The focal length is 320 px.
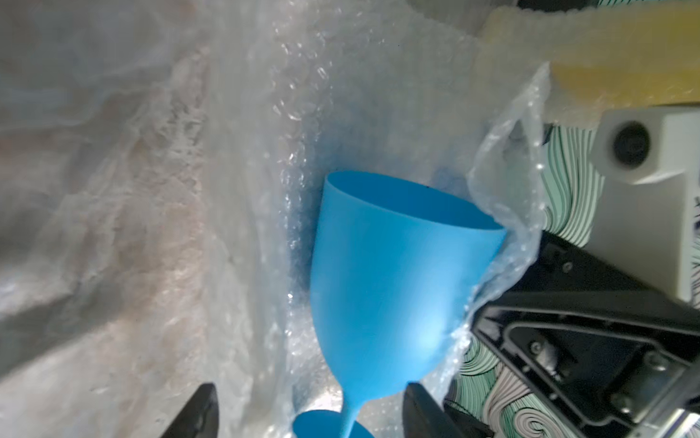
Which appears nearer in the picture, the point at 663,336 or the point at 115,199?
the point at 115,199

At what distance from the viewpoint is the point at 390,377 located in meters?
0.14

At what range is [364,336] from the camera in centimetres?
13.7

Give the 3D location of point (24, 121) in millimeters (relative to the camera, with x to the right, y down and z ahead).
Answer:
(-70, -20, 60)

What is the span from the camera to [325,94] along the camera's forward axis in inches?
5.31

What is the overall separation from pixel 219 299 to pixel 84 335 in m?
0.05

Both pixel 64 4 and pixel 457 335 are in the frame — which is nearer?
pixel 64 4

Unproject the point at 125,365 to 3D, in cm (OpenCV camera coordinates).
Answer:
(-7.4, 4.5, 9.8)

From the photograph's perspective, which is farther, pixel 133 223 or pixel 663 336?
pixel 663 336

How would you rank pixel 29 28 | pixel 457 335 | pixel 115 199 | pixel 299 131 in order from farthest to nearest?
pixel 457 335
pixel 299 131
pixel 115 199
pixel 29 28

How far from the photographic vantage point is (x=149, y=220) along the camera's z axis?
0.293 feet

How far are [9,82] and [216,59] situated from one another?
0.163ft

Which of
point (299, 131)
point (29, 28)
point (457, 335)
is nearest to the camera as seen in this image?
point (29, 28)

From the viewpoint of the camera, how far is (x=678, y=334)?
0.14 meters

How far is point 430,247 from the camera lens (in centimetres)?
12.3

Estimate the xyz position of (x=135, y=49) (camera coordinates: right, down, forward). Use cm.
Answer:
(-5.4, -4.0, 7.3)

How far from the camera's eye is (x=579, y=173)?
65.2 cm

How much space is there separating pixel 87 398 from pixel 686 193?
0.809ft

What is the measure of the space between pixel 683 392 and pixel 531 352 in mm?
50

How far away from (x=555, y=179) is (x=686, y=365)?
23.91 inches

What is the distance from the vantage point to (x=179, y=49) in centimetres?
8.2

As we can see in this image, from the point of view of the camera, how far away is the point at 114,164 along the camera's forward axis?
7.7 centimetres

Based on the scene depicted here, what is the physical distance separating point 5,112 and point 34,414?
3.00 inches
